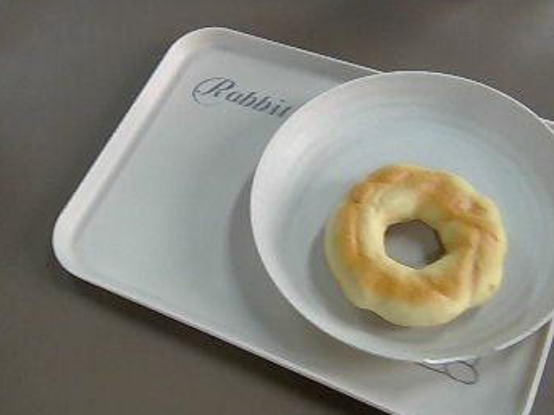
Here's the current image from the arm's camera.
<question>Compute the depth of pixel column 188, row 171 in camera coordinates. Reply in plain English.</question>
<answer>Pixel column 188, row 171 sits about 510 mm away.</answer>
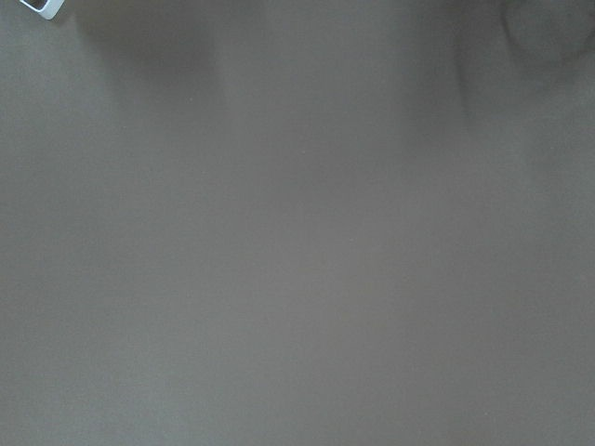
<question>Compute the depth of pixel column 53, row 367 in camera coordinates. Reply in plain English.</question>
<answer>Pixel column 53, row 367 sits about 350 mm away.</answer>
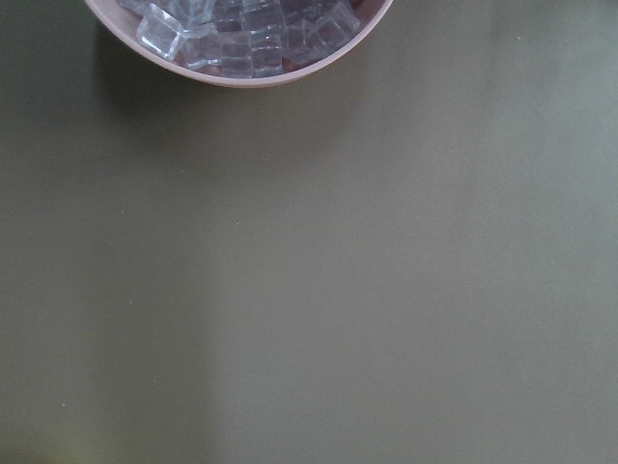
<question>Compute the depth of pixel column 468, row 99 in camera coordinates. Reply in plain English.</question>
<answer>Pixel column 468, row 99 sits about 352 mm away.</answer>
